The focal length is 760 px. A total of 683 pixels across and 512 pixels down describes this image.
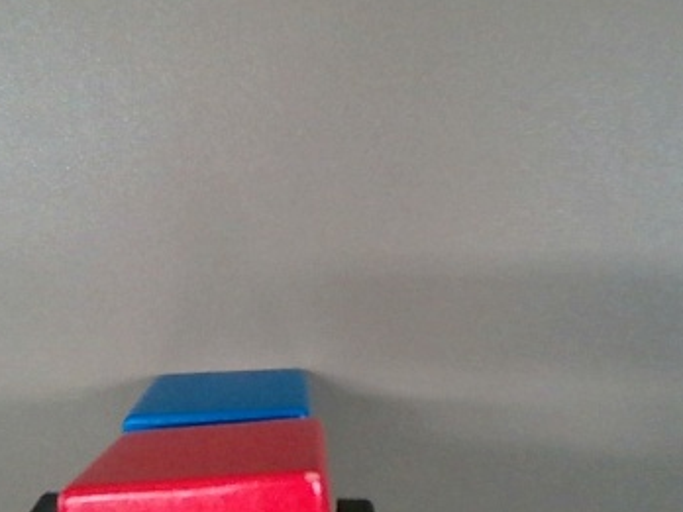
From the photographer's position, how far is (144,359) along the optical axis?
0.774 feet

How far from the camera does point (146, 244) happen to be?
23.3 centimetres

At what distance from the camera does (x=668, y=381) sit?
246 millimetres

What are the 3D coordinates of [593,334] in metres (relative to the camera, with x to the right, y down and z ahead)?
(0.077, 0.024, 0.244)

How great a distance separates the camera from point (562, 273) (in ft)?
0.793

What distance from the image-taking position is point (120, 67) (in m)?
0.228

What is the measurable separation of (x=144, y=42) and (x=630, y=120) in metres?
0.150

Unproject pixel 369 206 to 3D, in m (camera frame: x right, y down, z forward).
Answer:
(0.008, -0.015, 0.236)

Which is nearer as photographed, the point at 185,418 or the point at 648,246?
the point at 185,418

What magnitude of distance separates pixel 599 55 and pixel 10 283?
194 millimetres

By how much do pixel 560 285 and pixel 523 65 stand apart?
0.223 feet

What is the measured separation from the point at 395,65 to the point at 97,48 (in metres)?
0.091

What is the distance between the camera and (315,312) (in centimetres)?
23.8

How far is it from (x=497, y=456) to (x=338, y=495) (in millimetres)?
52

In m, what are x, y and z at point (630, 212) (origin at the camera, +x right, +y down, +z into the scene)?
(0.088, -0.013, 0.241)

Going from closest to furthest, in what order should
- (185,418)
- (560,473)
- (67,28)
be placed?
(185,418) → (67,28) → (560,473)

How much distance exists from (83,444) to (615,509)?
0.171 m

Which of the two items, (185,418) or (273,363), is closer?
(185,418)

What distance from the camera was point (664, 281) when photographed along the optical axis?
0.799 ft

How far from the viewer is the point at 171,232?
0.765 ft

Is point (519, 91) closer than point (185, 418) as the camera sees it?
No

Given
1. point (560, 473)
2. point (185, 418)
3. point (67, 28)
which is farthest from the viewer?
point (560, 473)

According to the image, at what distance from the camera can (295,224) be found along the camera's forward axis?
23.5 centimetres
